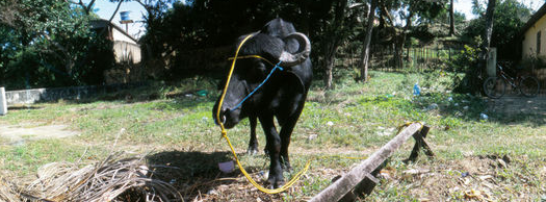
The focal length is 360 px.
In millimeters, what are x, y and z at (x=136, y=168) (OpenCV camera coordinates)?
(-1678, 826, 4434)

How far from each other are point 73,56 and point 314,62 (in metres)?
15.5

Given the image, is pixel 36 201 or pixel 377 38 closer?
pixel 36 201

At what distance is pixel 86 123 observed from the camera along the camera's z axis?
34.8 feet

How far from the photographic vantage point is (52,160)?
6212 millimetres

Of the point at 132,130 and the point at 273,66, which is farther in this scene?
the point at 132,130

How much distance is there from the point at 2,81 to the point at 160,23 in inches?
576

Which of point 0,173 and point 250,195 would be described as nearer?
point 250,195

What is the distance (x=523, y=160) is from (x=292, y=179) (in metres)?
3.35

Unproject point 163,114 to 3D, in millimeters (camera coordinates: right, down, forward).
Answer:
(-3514, 418, 11602)

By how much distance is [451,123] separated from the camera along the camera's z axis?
8344 mm

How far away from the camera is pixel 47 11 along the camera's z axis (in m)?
18.9

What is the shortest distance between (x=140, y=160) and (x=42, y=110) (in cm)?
1246

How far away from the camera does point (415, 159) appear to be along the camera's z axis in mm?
5340

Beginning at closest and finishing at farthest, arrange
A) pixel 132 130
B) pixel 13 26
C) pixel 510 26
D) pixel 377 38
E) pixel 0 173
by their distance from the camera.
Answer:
1. pixel 0 173
2. pixel 132 130
3. pixel 13 26
4. pixel 510 26
5. pixel 377 38

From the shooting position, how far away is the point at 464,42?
26.8 metres

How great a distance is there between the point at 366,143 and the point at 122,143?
16.9ft

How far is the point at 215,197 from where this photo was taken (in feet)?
13.7

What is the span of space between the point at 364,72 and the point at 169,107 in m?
10.1

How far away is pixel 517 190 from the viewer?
14.2 feet

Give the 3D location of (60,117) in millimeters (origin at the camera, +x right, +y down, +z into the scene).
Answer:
(-7389, 561, 12523)

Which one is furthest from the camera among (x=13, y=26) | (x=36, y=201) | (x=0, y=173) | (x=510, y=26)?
(x=510, y=26)

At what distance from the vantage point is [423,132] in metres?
5.37
